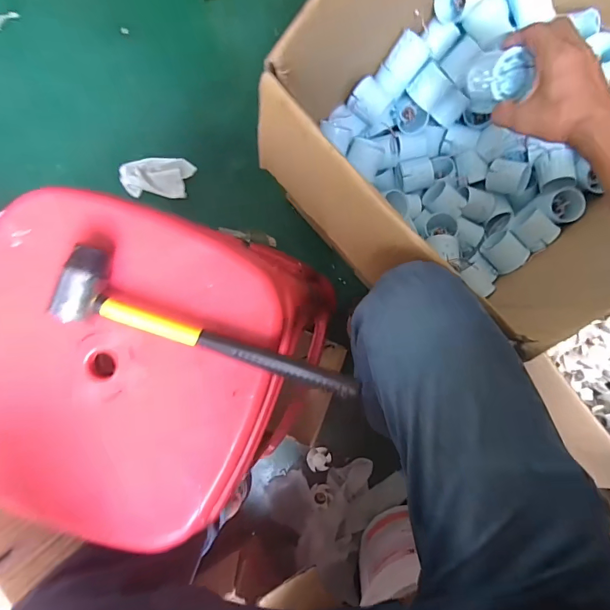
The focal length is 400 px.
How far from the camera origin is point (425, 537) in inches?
15.28

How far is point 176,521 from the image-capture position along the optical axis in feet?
1.081

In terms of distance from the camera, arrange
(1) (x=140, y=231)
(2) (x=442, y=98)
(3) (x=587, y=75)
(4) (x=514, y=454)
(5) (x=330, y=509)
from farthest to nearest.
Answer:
(5) (x=330, y=509)
(2) (x=442, y=98)
(3) (x=587, y=75)
(1) (x=140, y=231)
(4) (x=514, y=454)

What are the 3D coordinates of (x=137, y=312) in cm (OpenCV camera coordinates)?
(-13.2, 0.6, 31.9)

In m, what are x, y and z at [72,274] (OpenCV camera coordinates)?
(-0.177, -0.023, 0.309)

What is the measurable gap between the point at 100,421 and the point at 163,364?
6.6 centimetres

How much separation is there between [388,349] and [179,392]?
0.178m

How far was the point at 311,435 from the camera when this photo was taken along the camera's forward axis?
0.690 meters

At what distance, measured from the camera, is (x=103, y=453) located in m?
0.329

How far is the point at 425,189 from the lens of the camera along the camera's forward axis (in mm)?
709

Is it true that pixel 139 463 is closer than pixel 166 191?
Yes

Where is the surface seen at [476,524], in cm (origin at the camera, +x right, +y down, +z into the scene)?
(13.6, 17.5, 32.2)

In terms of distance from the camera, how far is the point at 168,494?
33.2 cm

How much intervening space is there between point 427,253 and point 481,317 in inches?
3.02

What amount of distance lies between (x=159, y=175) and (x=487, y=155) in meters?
0.587

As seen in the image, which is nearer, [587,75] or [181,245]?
[181,245]

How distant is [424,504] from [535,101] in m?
0.401

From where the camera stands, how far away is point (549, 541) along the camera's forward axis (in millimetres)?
306

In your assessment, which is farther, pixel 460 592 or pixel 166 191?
pixel 166 191

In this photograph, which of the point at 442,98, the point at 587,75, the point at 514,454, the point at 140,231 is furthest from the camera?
the point at 442,98

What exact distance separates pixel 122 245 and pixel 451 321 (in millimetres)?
276

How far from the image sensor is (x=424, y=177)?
696 mm

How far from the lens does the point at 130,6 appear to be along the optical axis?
0.786 metres
